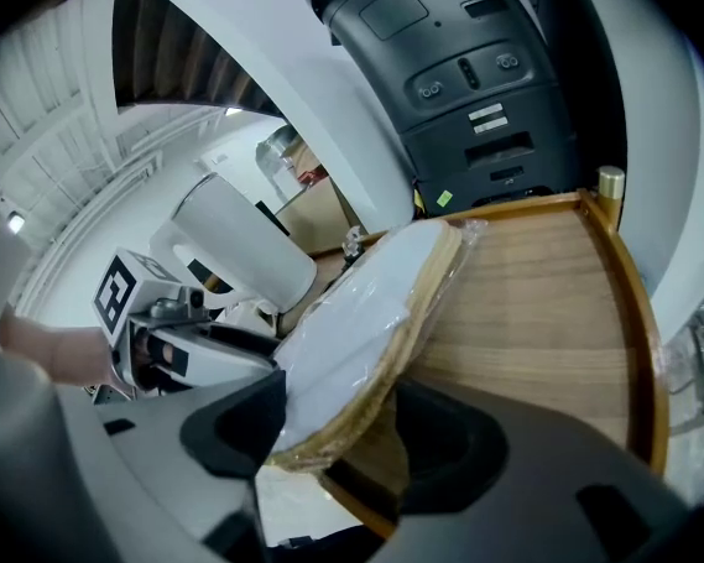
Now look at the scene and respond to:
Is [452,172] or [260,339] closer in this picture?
[260,339]

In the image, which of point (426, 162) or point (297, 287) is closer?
point (297, 287)

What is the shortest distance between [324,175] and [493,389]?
49.74 inches

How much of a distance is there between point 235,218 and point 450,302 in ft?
1.025

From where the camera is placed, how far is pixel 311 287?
13.53 inches

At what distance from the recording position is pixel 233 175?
2569 mm

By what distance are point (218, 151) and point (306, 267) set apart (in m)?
3.651

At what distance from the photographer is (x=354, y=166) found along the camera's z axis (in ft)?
1.853

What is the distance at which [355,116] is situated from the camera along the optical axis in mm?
588

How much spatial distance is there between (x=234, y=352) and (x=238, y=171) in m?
3.661

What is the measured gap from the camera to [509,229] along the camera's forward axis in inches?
6.13

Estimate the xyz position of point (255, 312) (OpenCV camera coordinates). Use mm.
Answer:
(-149, 48, 267)

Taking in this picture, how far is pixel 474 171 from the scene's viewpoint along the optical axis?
0.478 metres

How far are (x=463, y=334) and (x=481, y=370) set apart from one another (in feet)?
0.101

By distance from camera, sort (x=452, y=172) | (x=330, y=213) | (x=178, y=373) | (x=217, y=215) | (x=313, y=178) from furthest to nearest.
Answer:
(x=313, y=178) → (x=330, y=213) → (x=452, y=172) → (x=217, y=215) → (x=178, y=373)

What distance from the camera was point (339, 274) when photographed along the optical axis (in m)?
0.304

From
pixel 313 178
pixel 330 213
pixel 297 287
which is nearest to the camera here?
pixel 297 287

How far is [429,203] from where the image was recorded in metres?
0.662

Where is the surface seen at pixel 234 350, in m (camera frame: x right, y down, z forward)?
(-0.082, 0.048, 0.113)

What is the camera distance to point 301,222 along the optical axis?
0.823 m

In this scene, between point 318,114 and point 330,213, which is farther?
point 330,213

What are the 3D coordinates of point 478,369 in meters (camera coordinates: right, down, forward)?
(0.086, 0.059, 0.107)

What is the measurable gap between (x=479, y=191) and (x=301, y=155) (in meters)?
1.062
